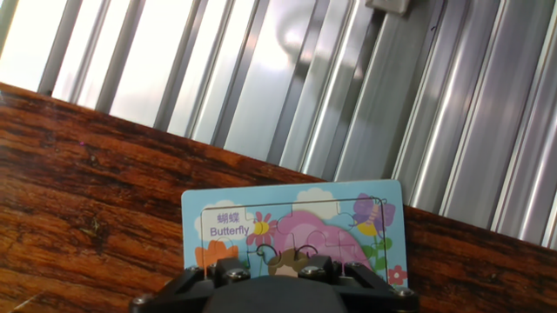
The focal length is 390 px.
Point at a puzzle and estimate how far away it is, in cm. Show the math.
Location: (270, 225)
Edge pixels: (185, 241), (403, 232)
Span in pixels = √((403 − 185)² + (241 − 232)²) = 218 px
True span ≈ 14.6 cm
Distance from the camera = focal length × true span ÷ span in pixels = 390 × 14.6 ÷ 218 = 26.1 cm
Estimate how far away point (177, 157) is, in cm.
26.6
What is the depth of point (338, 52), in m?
0.275
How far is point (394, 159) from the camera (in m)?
0.274
